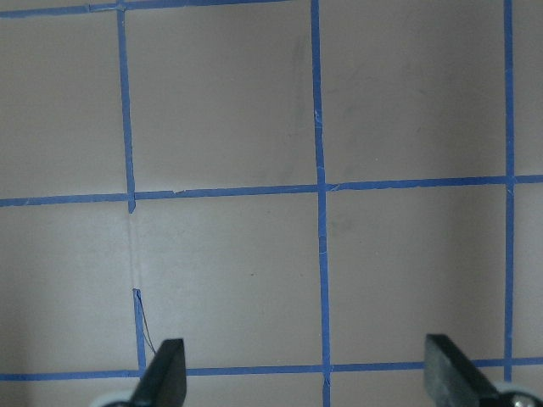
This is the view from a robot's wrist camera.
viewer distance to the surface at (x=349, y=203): 507 millimeters
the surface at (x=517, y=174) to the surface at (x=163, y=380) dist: 519 millimeters
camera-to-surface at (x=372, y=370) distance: 524 millimeters
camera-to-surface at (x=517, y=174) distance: 498 millimeters
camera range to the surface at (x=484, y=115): 494 millimeters
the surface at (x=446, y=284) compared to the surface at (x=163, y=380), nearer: the surface at (x=163, y=380)
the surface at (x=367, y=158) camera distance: 502 millimeters
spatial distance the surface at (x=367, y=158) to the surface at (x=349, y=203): 60 millimeters
